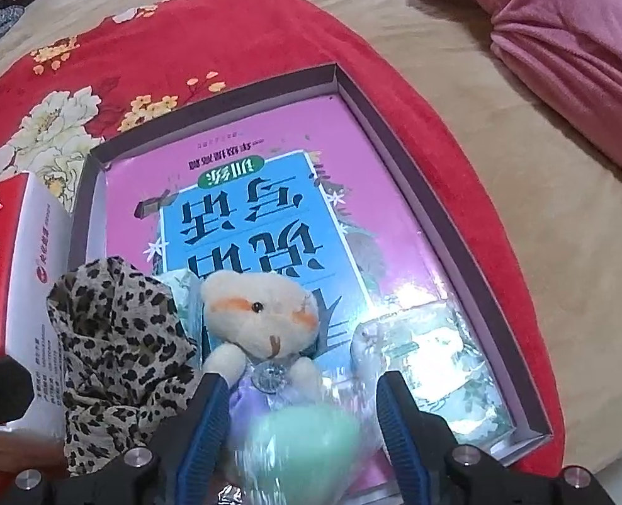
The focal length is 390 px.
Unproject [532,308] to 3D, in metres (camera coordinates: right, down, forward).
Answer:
(0.126, 0.030, 0.192)

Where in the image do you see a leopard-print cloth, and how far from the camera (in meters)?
(121, 346), 0.144 meters

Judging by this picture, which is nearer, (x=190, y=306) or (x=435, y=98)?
(x=190, y=306)

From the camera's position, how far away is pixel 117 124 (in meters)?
0.357

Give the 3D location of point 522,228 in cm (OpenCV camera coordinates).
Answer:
(14.1, -1.8, 23.0)

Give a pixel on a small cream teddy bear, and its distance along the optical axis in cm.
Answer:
(262, 323), 16.8 cm

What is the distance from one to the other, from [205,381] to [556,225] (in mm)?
242

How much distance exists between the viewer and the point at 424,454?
0.248 ft

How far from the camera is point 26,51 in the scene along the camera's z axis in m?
0.643

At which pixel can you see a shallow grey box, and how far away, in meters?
(461,245), 0.189 meters

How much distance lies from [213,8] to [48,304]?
0.506 m

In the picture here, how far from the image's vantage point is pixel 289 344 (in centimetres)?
17.1

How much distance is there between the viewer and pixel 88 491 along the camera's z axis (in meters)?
0.063

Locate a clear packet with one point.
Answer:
[426, 352]

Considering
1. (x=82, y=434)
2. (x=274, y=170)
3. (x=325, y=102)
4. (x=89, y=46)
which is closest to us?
(x=82, y=434)

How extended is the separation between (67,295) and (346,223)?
0.163 meters

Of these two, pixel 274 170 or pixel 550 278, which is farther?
pixel 274 170

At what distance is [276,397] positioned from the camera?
155 millimetres

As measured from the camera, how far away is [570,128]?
27.6 cm

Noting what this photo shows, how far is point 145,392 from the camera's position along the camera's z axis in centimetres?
14.0

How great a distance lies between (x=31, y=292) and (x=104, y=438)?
0.319ft
